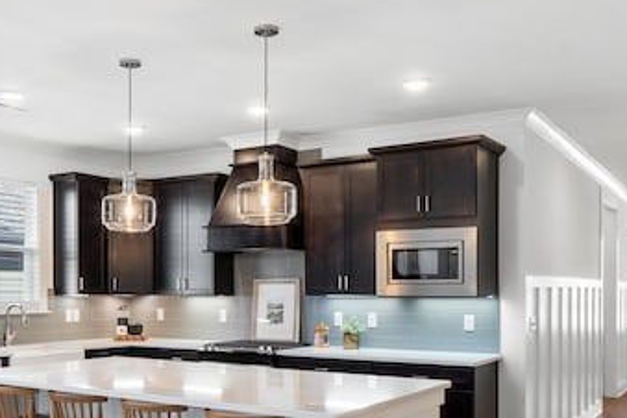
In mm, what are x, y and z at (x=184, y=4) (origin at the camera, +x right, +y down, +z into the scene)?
(-576, -898, 3365)

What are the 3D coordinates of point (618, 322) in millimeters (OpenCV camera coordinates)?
(3792, 1436, 9545)

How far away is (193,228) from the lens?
6.71 metres

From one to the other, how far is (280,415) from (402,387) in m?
0.87

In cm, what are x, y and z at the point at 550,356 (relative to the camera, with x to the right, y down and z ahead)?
(191, 120, 613)

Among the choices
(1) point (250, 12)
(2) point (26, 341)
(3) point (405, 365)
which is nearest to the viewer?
(1) point (250, 12)

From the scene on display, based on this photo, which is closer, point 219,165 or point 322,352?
point 322,352

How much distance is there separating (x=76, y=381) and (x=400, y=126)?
3.32 metres

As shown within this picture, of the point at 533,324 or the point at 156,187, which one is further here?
the point at 156,187

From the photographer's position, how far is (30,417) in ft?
12.1

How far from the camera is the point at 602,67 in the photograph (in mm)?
4438

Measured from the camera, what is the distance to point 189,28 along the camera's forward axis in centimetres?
367

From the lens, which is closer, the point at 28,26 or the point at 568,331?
the point at 28,26

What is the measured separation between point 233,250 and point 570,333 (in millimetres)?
3155

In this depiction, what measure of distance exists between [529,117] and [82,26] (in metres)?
3.30

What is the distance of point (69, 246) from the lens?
6.54 metres

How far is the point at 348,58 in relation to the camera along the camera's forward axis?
420 cm

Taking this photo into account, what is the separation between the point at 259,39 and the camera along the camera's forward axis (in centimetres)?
386

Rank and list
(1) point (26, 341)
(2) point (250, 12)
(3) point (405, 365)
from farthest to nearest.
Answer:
(1) point (26, 341) → (3) point (405, 365) → (2) point (250, 12)

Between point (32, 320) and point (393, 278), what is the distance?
314 cm

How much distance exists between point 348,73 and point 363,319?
2384 mm

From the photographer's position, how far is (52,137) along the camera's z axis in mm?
6261

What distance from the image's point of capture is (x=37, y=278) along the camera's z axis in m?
6.39
